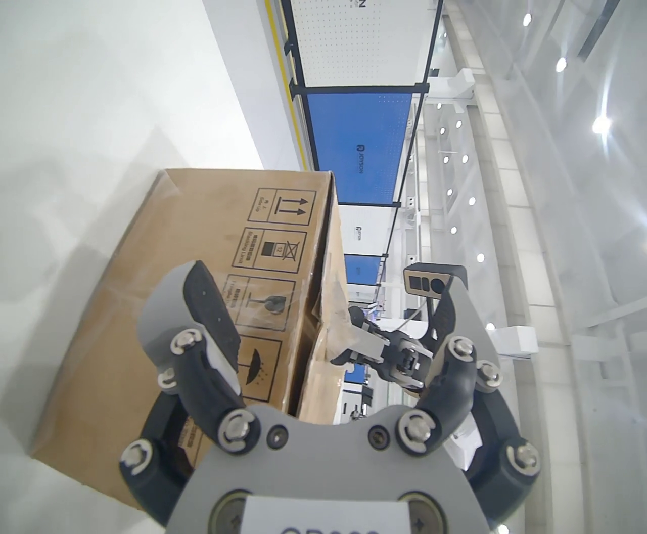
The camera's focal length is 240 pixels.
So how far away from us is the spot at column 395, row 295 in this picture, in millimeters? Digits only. 6751
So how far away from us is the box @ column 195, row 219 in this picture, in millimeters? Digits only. 187
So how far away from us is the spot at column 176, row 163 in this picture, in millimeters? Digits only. 235
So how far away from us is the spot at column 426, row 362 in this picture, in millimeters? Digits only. 244
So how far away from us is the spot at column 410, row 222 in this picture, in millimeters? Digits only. 6843
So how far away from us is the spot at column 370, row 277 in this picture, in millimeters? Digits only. 4973
